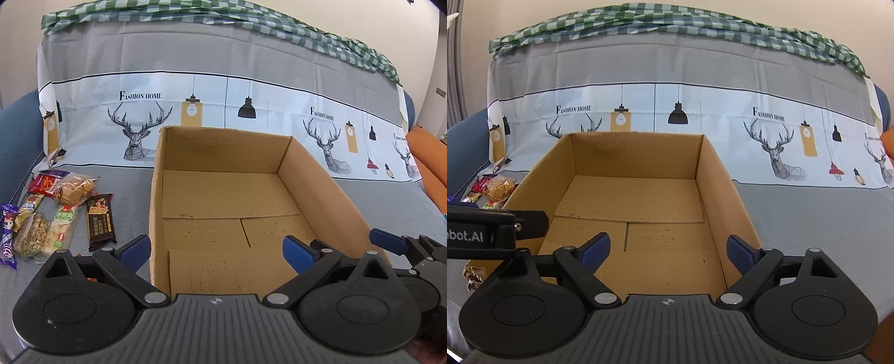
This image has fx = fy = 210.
Point (812, 170) lies at a distance from the green checked cloth located at (671, 20) of about 26 inches.
Of point (742, 259) and the green checked cloth located at (671, 20), the more distant from the viewpoint is the green checked cloth located at (671, 20).
The depth of point (672, 191) is 17 inches.
The extra depth of point (812, 170) over point (603, 289) is 20 inches.
distance from point (742, 259) to point (748, 354) is roughly 3 inches
Relative to the camera, point (668, 92) sits at a depth of 24 inches.
The z-distance from the camera to point (661, 272) is 11 inches.
